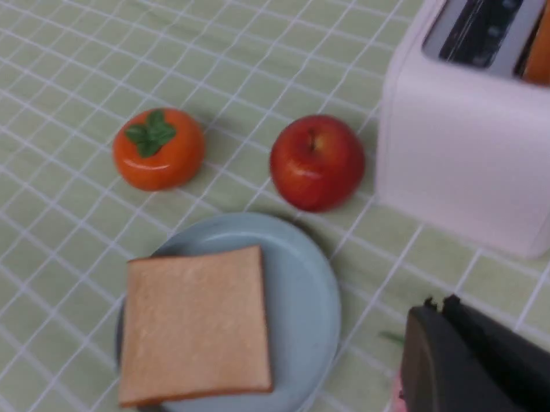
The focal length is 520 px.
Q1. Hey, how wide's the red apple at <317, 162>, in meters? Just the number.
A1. 0.079

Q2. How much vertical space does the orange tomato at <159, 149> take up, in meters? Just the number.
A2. 0.060

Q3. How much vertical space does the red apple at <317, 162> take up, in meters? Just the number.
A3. 0.073

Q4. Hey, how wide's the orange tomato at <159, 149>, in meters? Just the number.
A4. 0.088

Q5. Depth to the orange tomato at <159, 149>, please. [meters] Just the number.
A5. 0.490

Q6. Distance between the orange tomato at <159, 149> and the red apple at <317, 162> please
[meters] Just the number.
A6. 0.155

